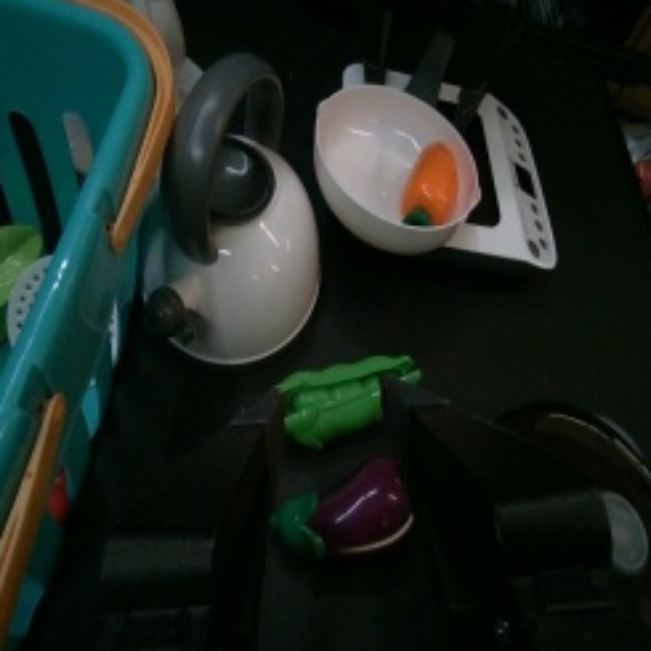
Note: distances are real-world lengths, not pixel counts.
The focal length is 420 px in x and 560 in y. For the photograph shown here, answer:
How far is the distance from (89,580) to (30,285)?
126 mm

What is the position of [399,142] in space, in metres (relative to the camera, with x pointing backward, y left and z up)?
(-0.322, -0.057, 0.106)

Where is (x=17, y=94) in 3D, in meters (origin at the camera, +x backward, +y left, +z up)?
(-0.215, 0.159, 0.090)

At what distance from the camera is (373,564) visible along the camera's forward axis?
236 mm

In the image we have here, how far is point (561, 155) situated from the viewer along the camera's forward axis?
1.415 feet

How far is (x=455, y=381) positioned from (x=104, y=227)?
237mm

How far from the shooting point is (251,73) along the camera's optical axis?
221 mm

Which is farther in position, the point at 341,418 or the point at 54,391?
the point at 341,418

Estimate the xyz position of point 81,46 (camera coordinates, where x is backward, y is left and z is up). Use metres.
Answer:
(-0.198, 0.116, 0.100)

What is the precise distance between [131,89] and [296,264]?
0.119 metres

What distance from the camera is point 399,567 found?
23.8 centimetres

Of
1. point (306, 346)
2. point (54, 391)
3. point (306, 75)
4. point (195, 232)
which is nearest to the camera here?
point (54, 391)

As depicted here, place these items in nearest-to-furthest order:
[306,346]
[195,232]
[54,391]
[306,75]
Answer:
1. [54,391]
2. [195,232]
3. [306,346]
4. [306,75]

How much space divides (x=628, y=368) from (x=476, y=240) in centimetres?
14.8

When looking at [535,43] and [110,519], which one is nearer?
[110,519]

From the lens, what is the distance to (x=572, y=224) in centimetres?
39.0

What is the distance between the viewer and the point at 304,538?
0.705 feet

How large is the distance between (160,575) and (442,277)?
0.301 metres

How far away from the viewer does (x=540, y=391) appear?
30.8 centimetres

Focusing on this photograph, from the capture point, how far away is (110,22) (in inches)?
7.54

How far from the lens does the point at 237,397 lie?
0.874 ft

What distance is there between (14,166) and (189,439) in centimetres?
15.5
